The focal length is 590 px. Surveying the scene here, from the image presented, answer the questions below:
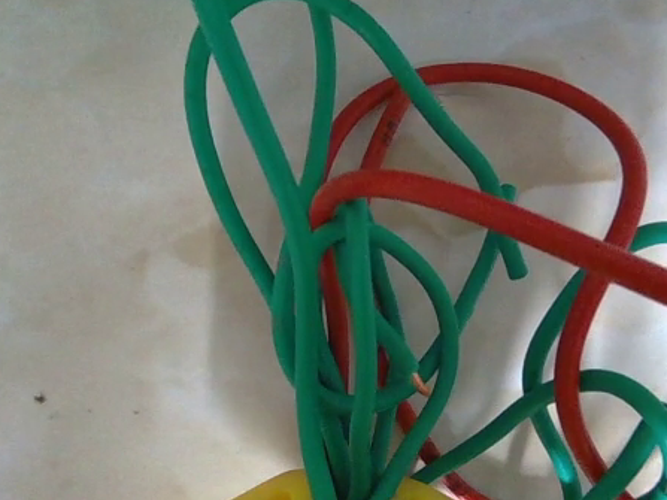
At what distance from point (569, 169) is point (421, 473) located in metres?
0.060

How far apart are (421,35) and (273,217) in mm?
41

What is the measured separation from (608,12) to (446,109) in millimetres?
36

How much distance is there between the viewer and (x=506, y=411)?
9.6 cm

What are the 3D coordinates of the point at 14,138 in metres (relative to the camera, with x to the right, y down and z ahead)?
(-0.052, -0.018, 0.097)

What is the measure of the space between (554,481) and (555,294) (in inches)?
1.32

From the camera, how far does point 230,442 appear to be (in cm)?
9.7

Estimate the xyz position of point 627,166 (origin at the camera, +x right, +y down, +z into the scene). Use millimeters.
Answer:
(49, -14, 98)

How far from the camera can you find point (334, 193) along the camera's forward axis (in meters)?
0.072

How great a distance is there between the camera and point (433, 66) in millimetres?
103

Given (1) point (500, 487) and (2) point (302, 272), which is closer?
(2) point (302, 272)

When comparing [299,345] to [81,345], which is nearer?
[299,345]

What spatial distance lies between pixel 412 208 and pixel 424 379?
0.099ft

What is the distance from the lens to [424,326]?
0.330 ft

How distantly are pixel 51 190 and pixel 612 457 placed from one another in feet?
0.354

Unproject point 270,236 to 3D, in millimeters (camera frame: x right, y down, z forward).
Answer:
(-11, -2, 100)

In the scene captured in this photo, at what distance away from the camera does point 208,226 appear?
0.099 meters

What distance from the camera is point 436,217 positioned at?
0.338 feet

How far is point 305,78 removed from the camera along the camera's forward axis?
0.103 metres

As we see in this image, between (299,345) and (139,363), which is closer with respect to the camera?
(299,345)

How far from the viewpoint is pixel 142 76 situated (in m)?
0.100
